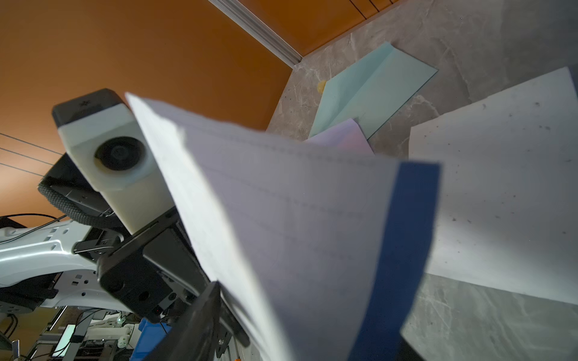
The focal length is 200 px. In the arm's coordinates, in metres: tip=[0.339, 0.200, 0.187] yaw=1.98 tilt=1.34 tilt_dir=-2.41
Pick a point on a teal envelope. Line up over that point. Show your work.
Teal envelope: pixel (375, 84)
Spot straight below the gripper: (448, 326)
Offset right in the picture ≈ 0.043 m (measured in the arm's xy plane; from this camera angle, the point appears left of the landing spot)
Offset up in the picture ≈ 0.331 m
Picture right, in the arm's axes = (cos(yaw), sin(yaw)) = (cos(1.98), sin(1.98)) = (-0.398, 0.917)
Picture up, in the arm's axes = (-sin(yaw), cos(yaw)) = (-0.917, -0.398)
Move = offset right · picture right + offset up · picture up = 0.043 · (-0.398, 0.917) + 0.331 · (-0.917, -0.398) = (-0.321, -0.092) m
New position = tip + move = (0.339, 0.200) + (-0.321, -0.092) = (0.018, 0.108) m
Distance to move = √((-0.321)² + (-0.092)²) = 0.334 m
Already lined up (within 0.02 m)? 0.334 ≥ 0.02, so no
